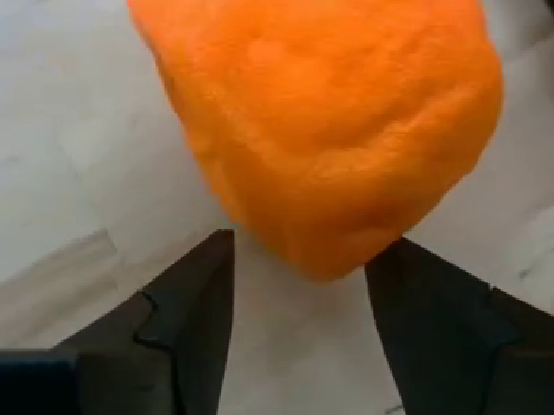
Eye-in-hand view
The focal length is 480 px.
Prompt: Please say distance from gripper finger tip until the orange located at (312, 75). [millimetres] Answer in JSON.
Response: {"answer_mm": 51}

